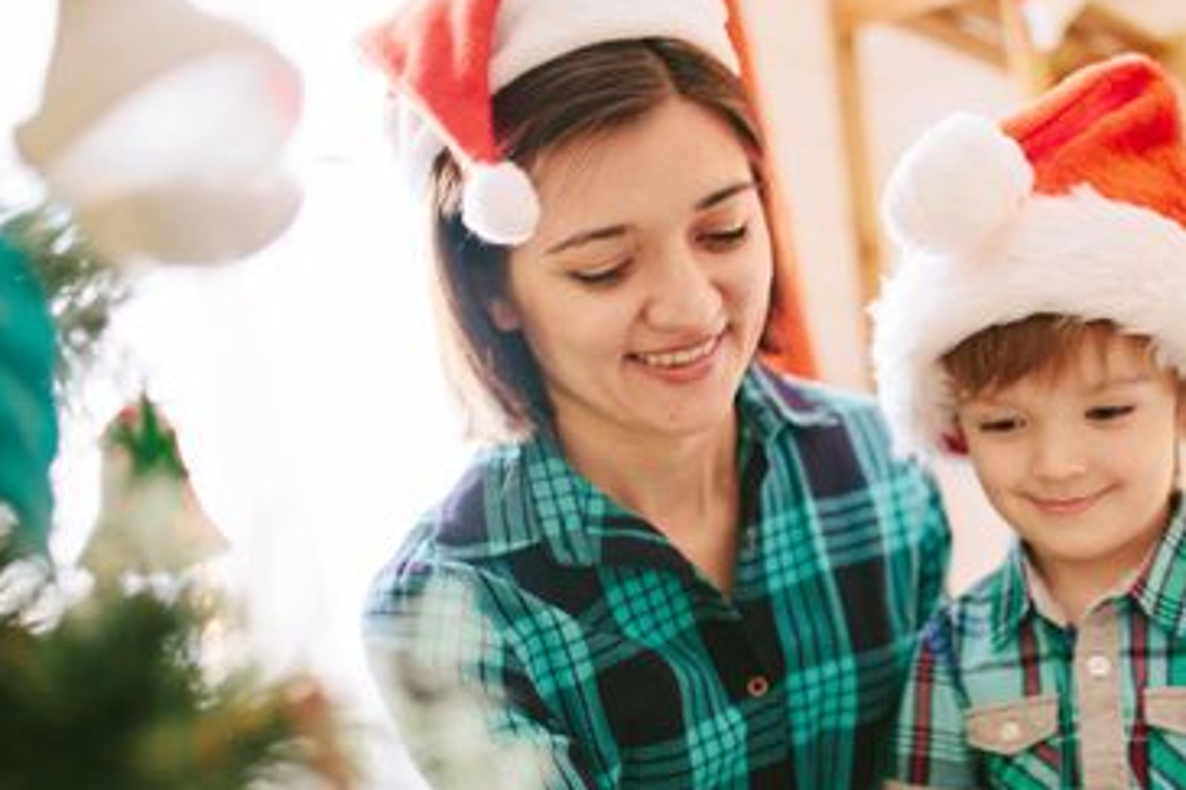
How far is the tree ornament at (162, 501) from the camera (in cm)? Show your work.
Opposite edges: (146, 395), (146, 578)
Real size ≈ 4.8 cm
Apparent size = 578 - 395 = 183 px
Focal length ≈ 1440 px
Depth = focal length · real size / apparent size = 1440 · 4.8 / 183 = 37.8 cm
